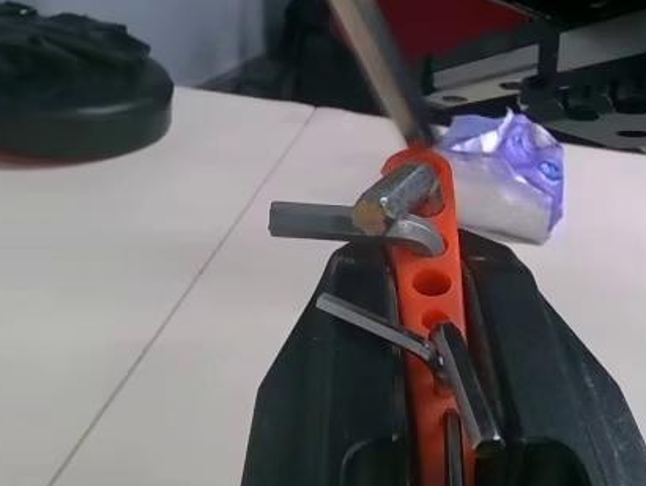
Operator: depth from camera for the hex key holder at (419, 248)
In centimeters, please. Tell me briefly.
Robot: The distance between the lens and the hex key holder at (419, 248) is 7.4 cm.
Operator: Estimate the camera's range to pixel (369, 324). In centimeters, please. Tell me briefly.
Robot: From the viewpoint of this photo, pixel (369, 324) is 6.9 cm away.
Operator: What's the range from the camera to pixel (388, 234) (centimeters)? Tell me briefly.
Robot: Along the camera's viewing axis, pixel (388, 234) is 7.3 cm out.
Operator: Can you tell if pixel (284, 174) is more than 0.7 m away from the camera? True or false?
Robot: false
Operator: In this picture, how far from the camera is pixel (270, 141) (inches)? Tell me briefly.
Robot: From where the picture was taken, pixel (270, 141) is about 22.5 in away.
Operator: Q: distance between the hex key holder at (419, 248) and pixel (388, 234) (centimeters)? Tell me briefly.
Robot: Taking depth into account, the hex key holder at (419, 248) and pixel (388, 234) are 0.5 cm apart.
